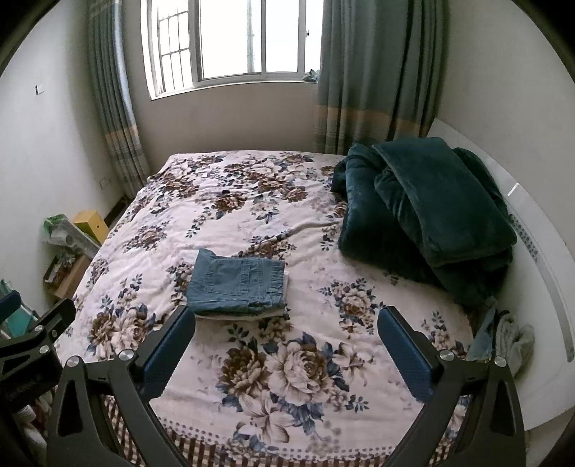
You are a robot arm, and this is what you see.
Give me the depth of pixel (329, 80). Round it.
roughly 113 centimetres
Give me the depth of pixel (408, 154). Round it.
roughly 79 centimetres
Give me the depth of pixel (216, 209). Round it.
roughly 101 centimetres
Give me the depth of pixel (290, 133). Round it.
roughly 150 centimetres
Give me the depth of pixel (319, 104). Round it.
roughly 127 centimetres
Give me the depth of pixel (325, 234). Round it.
roughly 90 centimetres
